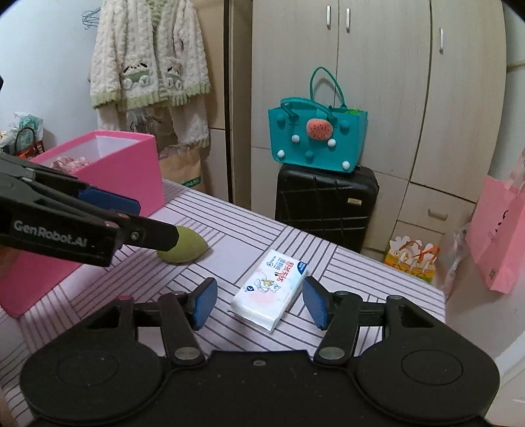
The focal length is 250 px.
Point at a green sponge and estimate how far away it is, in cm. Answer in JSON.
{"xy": [184, 248], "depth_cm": 25.0}
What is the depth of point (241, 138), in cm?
118.5
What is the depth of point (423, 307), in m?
0.210
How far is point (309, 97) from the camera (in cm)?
83.1
